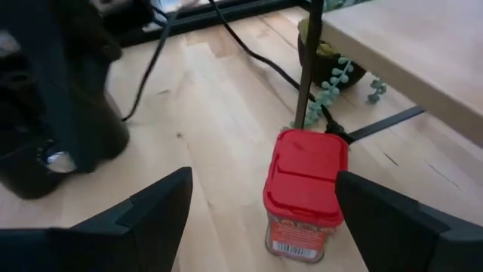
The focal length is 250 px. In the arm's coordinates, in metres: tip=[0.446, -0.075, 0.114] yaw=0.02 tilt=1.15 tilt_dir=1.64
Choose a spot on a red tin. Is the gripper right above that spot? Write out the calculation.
Red tin: at (303, 192)
Where the gripper would land: (272, 265)
Offset right in the image ≈ 0.021 m
Offset up in the image ≈ 0.014 m
Image right, in the arm's axes = (cos(yaw), sin(yaw)) = (cos(0.02), sin(0.02)) = (1.000, 0.020)
Image up, in the arm's axes = (-sin(yaw), cos(yaw)) = (-0.020, 1.000)
Move = offset right × image right + offset up × image up = 0.021 × (1.000, 0.020) + 0.014 × (-0.020, 1.000) = (0.021, 0.014) m
New position = tip + move = (0.446, -0.075) + (0.021, 0.014) = (0.467, -0.061) m
Distance to move = √(0.021² + 0.014²) = 0.025 m
Lined up (within 0.02 m)? 0.025 ≥ 0.02, so no
